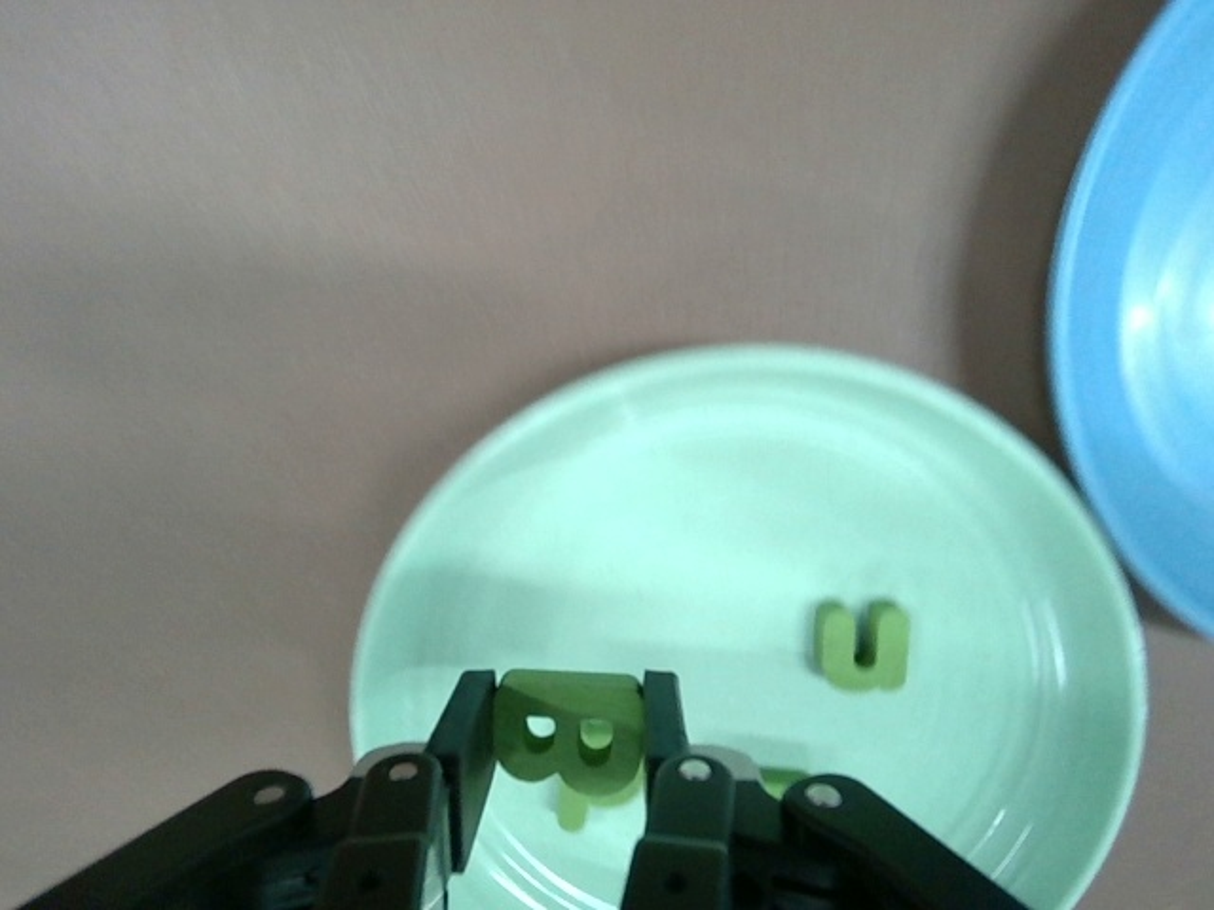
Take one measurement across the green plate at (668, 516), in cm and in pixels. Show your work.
True span ≈ 18.0 cm
Edge pixels: (417, 512), (1144, 678)
Span in the image = sqrt((1144 - 417)^2 + (678 - 512)^2) = 746 px
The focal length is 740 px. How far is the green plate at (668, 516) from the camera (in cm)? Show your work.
Depth = focal length * true span / span in the image = 740 * 18.0 / 746 = 17.9 cm
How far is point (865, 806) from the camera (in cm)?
10.7
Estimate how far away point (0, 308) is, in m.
0.195
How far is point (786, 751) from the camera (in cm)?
20.9
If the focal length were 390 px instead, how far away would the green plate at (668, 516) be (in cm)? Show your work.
Depth = focal length * true span / span in the image = 390 * 18.0 / 746 = 9.4 cm
